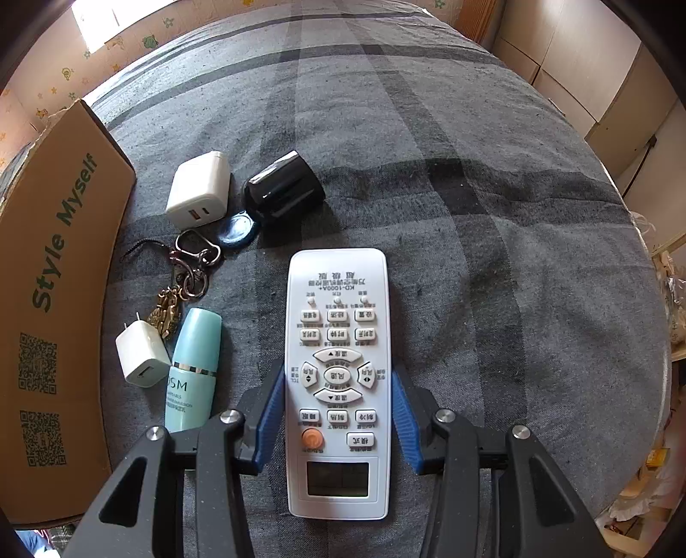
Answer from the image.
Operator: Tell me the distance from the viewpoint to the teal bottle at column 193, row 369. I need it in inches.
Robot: Roughly 4.4 inches
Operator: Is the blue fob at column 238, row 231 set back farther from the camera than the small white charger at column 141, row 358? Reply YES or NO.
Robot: YES
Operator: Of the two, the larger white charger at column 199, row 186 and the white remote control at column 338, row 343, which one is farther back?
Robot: The larger white charger
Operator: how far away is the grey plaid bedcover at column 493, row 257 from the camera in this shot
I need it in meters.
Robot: Roughly 0.131 meters
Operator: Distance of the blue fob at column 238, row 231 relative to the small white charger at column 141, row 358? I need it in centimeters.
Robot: Roughly 9.5 centimeters
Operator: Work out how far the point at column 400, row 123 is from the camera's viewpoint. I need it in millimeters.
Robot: Roughly 175 millimeters
